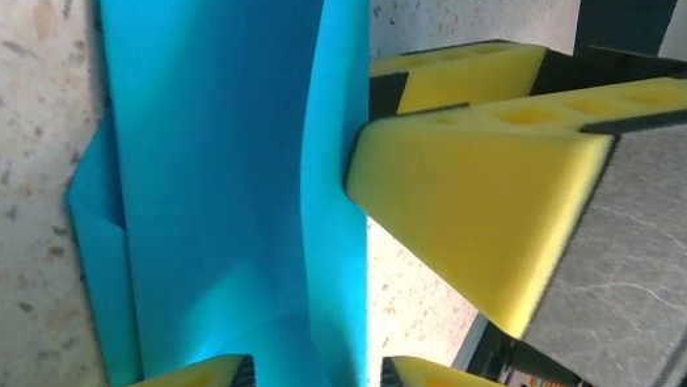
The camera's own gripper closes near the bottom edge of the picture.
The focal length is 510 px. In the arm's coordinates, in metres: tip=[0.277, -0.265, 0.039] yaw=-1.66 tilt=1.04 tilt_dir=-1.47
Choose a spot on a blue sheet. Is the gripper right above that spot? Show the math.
Blue sheet: at (224, 247)
Spot straight below the gripper: (214, 340)
Offset right in the image ≈ 0.004 m
Offset up in the image ≈ 0.020 m
Image right, in the arm's axes = (cos(yaw), sin(yaw)) = (cos(-1.66), sin(-1.66)) = (-0.089, -0.996)
Image up, in the arm's axes = (-sin(yaw), cos(yaw)) = (0.996, -0.089)
Move = offset right · image right + offset up · image up = 0.004 · (-0.089, -0.996) + 0.020 · (0.996, -0.089) = (0.020, -0.006) m
Target = tip + move = (0.277, -0.265) + (0.020, -0.006) = (0.297, -0.271) m
Length of the move = √(0.020² + (-0.006)²) = 0.021 m
Lined up (within 0.02 m)? 0.021 ≥ 0.02, so no
